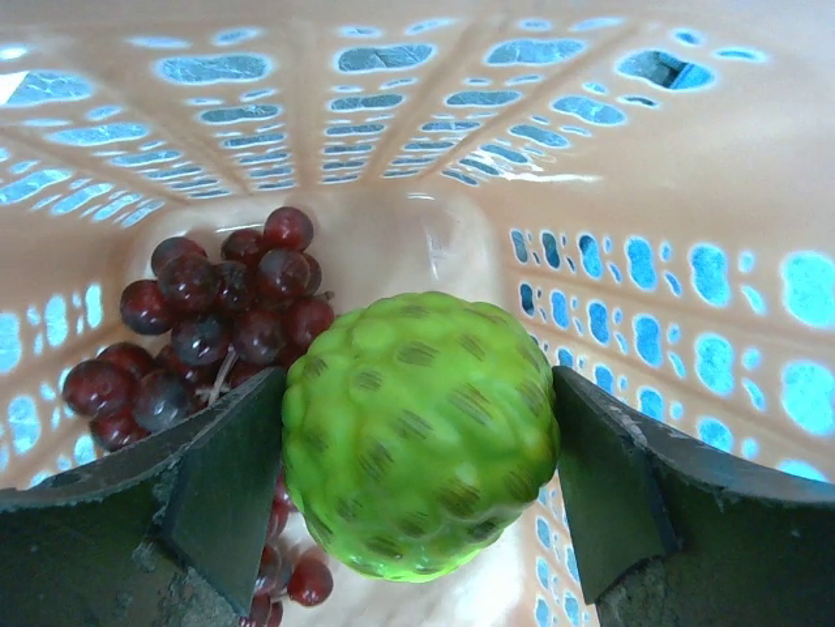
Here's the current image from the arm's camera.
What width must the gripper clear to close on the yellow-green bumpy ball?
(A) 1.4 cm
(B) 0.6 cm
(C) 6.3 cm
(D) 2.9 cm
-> C
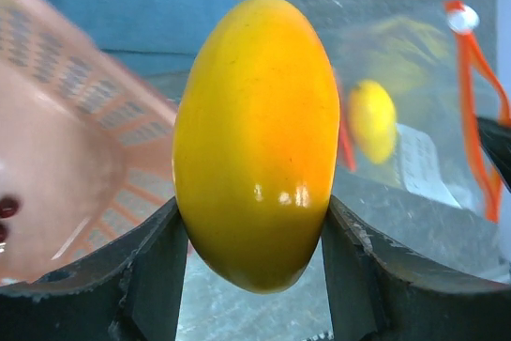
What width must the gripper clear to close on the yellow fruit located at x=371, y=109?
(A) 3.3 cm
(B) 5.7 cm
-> B
